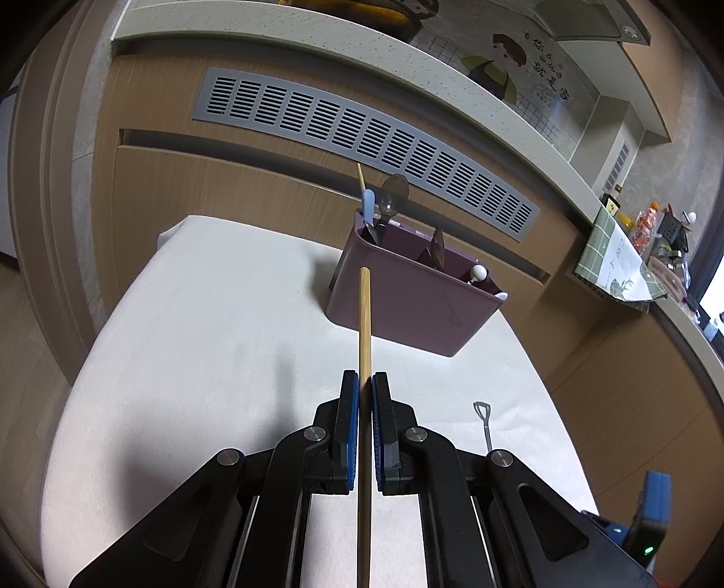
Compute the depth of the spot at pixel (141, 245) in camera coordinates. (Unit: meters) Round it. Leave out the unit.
0.37
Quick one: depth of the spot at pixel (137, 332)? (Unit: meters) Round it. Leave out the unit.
0.18
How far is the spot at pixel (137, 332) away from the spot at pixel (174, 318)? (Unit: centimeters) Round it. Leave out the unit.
4
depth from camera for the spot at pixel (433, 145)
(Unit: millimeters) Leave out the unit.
346
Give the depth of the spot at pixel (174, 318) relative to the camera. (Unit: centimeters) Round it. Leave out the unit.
22
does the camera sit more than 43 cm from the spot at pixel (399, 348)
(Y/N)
N
